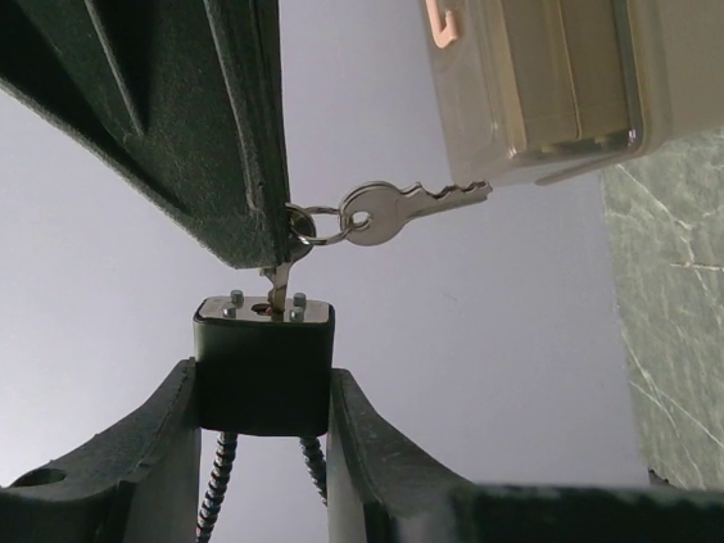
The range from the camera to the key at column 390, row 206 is 5 inches.
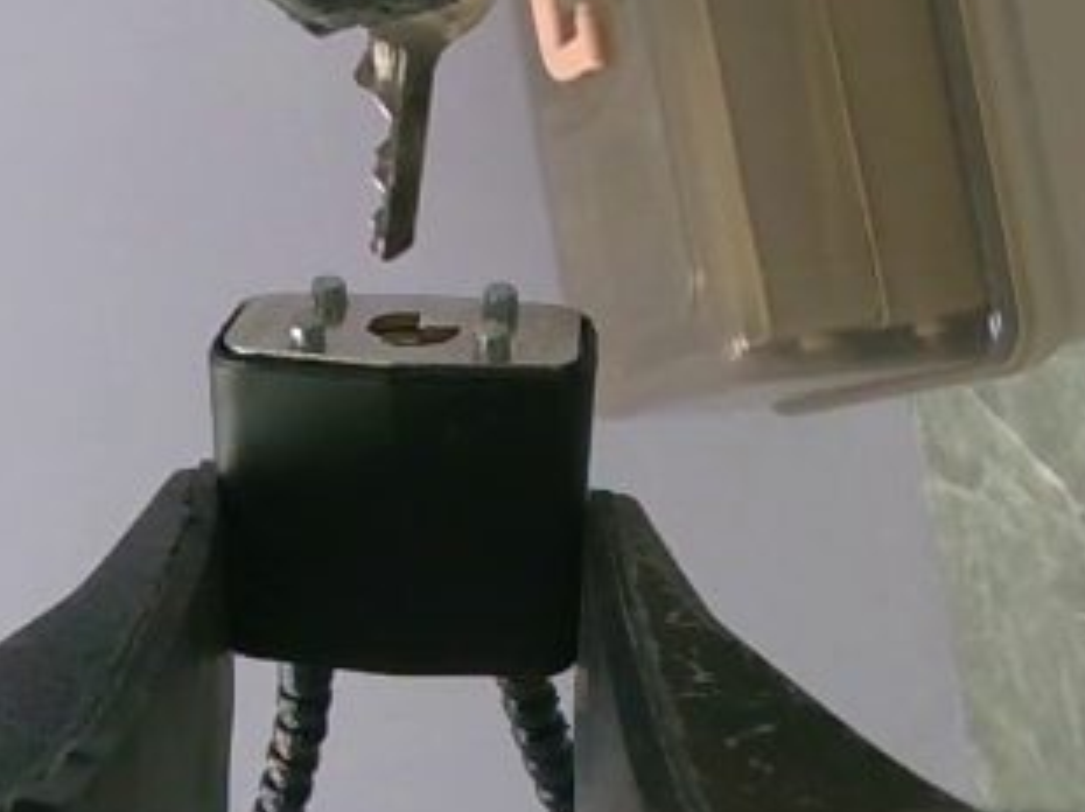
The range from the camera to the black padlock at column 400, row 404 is 5 inches.
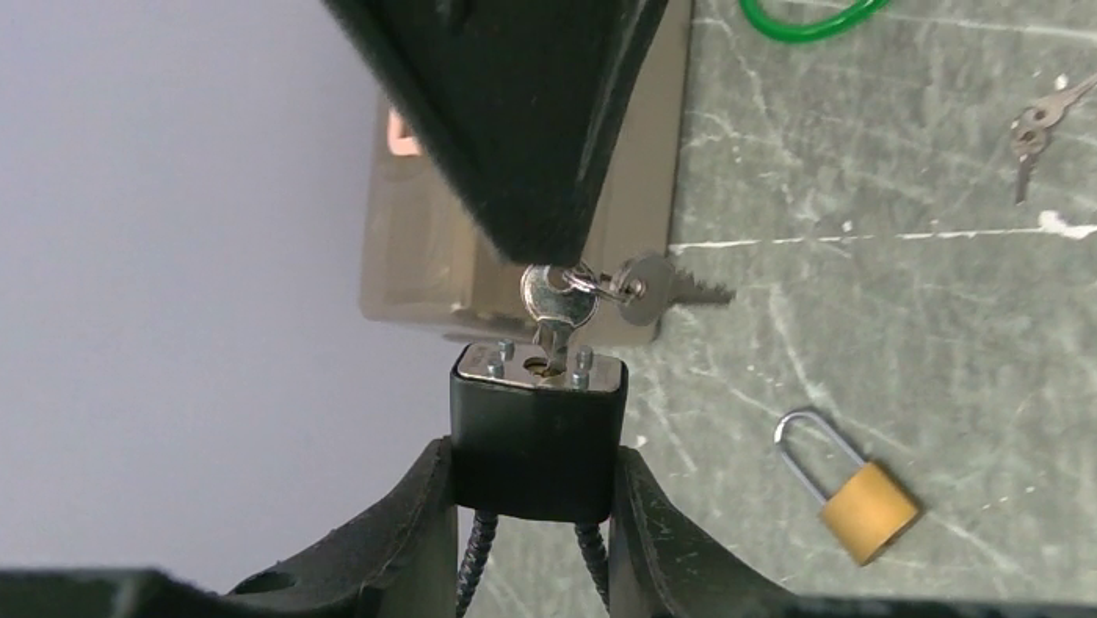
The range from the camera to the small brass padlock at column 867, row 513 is 17 inches.
